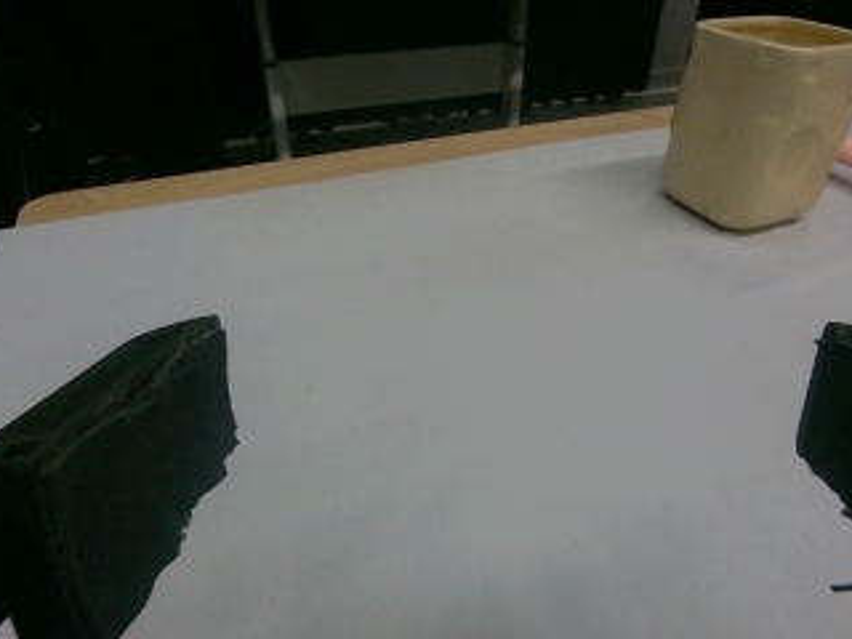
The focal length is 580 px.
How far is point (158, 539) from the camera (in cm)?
7.2
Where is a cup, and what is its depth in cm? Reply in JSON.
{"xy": [778, 70], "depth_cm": 30.5}
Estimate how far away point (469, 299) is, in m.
0.303
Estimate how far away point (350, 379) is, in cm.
25.3
